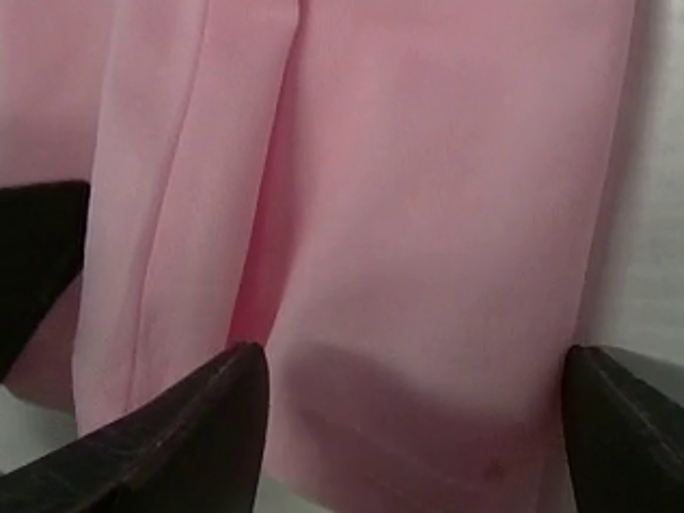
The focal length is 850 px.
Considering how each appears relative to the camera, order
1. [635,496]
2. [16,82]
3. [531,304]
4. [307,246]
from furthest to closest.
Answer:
1. [16,82]
2. [307,246]
3. [531,304]
4. [635,496]

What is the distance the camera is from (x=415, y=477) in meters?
0.156

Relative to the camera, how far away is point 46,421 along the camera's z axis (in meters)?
0.272

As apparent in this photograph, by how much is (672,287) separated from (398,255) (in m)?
0.048

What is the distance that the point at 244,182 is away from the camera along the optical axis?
17.3 centimetres

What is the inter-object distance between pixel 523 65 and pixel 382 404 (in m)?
0.066

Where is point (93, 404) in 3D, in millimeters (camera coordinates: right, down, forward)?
(-52, 31, 183)

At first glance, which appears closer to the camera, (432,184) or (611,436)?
(611,436)

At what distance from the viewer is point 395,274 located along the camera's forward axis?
155mm

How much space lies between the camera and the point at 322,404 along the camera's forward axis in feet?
0.547

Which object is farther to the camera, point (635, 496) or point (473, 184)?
point (473, 184)

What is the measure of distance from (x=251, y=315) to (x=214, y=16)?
62mm

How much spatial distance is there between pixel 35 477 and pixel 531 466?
8.8cm

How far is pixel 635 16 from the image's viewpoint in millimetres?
133

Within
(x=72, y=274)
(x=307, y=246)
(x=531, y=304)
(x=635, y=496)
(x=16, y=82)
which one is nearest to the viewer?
(x=635, y=496)

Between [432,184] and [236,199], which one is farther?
[236,199]

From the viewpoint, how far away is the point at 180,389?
4.82 inches

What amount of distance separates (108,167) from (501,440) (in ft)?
0.333

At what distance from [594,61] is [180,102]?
0.279 ft

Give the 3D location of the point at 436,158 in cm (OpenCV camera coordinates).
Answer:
(1.7, -1.8, 15.1)

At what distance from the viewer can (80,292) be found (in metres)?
0.204

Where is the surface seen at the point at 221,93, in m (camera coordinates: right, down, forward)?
(-0.024, -0.033, 0.172)

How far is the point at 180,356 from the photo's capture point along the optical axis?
0.176 meters
